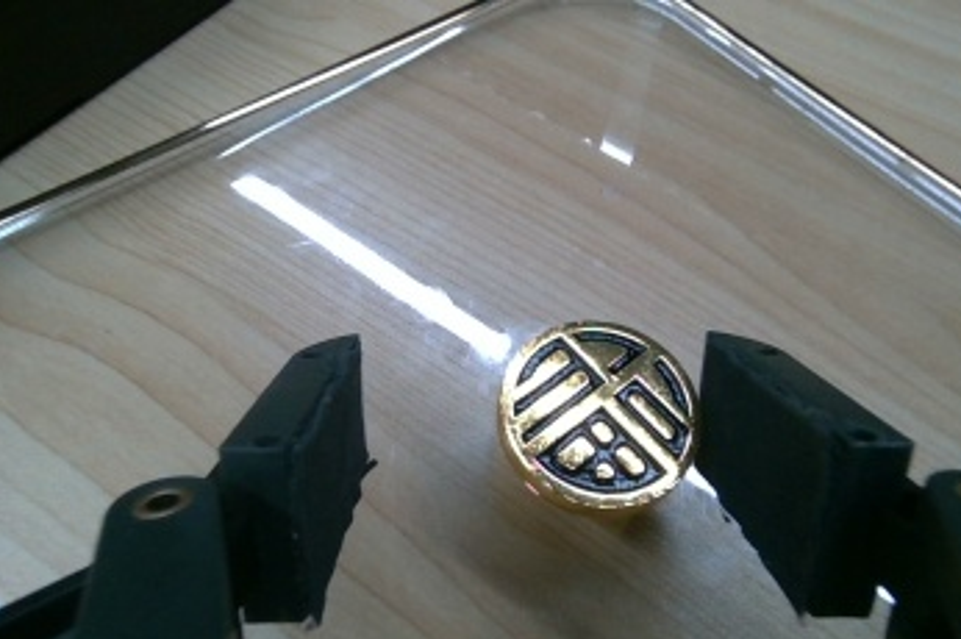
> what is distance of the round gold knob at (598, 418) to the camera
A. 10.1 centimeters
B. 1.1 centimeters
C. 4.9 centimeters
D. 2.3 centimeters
A
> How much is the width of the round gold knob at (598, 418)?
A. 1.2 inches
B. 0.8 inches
A
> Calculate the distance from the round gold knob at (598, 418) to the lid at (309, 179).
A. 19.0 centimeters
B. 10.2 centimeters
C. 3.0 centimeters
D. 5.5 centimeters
B
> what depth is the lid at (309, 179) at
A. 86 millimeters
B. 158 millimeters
B
